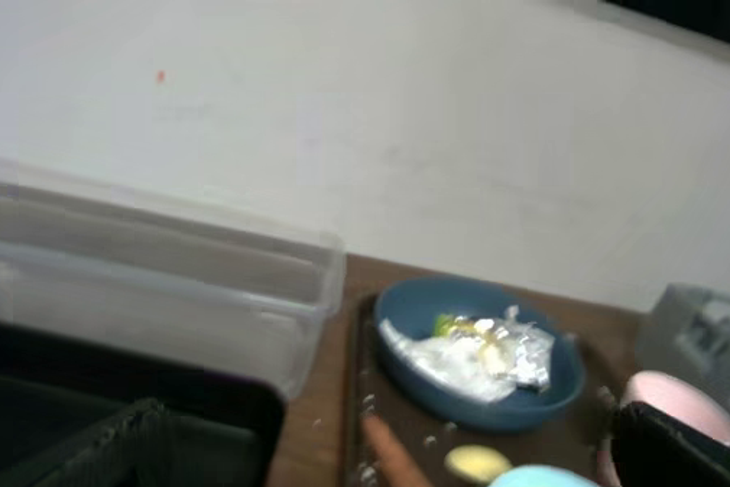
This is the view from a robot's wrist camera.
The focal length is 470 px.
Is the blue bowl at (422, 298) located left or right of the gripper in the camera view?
Right.

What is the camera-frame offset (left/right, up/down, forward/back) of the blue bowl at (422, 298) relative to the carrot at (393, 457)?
Right by 3.2 centimetres, up by 9.7 centimetres, forward by 18.2 centimetres.

